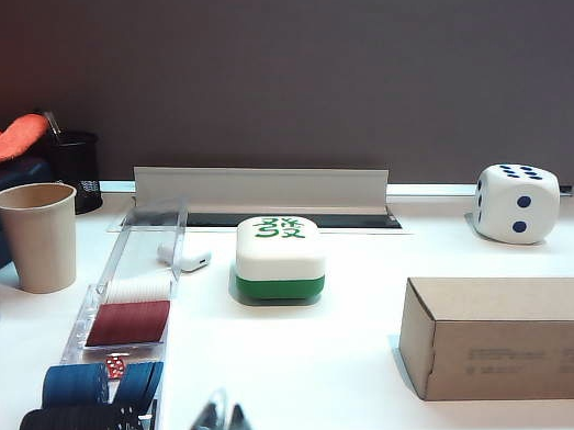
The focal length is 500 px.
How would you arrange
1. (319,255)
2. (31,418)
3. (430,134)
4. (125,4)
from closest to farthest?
(31,418) → (319,255) → (125,4) → (430,134)

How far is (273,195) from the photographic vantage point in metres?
0.731

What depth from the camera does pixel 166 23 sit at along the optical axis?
2.191ft

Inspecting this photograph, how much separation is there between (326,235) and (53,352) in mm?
348

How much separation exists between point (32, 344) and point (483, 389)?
0.357 meters

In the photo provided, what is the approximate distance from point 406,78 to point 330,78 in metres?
0.106

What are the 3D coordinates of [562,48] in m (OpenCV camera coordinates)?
(0.377, -0.228, 0.704)

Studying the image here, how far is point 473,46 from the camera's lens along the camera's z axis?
69.8 cm

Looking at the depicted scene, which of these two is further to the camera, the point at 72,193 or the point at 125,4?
the point at 125,4

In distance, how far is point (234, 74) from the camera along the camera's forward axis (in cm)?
69.8

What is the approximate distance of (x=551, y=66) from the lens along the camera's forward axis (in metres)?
0.713

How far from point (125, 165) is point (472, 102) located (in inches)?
20.31

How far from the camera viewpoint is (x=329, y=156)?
75.4cm

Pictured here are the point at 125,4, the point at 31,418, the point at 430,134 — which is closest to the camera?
the point at 31,418

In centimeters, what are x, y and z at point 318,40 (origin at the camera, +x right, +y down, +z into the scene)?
(4.3, -23.8, 68.5)

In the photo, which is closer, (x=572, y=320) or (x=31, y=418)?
(x=31, y=418)

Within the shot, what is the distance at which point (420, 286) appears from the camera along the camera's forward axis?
15.11 inches

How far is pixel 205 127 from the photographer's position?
2.384 ft

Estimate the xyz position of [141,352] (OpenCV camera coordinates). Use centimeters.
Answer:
(-11.3, 10.7, 38.1)

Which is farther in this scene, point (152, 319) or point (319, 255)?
point (319, 255)

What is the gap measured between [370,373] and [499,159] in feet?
1.650

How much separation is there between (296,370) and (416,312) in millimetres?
103

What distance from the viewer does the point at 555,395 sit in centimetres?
36.7
